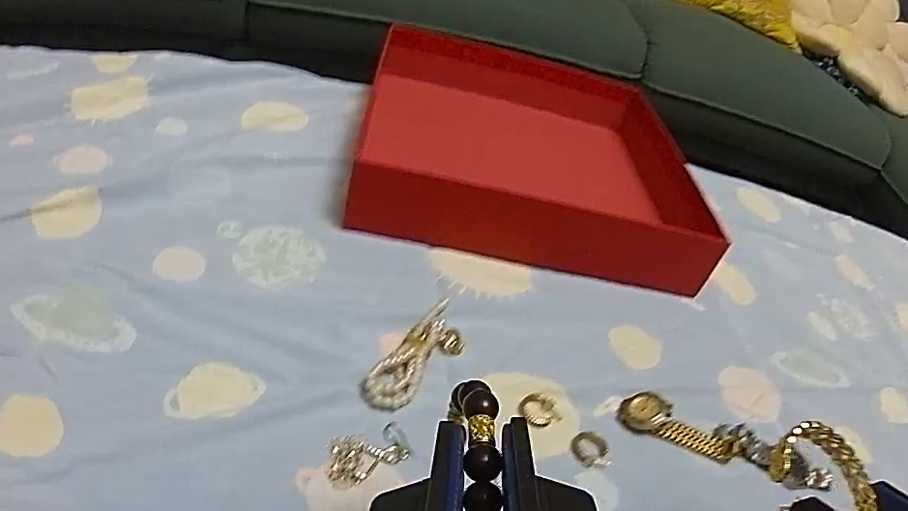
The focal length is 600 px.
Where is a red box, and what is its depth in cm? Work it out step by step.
Location: (492, 151)
Opposite edges: (361, 124), (700, 195)
Apparent span = sqrt((700 - 361)**2 + (195 - 124)**2) = 346 px
True span ~ 25.8 cm
Distance from the camera = focal length * true span / apparent span = 600 * 25.8 / 346 = 44.7 cm
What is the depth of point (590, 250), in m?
0.359
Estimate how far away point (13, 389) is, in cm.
20.0
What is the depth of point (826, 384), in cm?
36.8
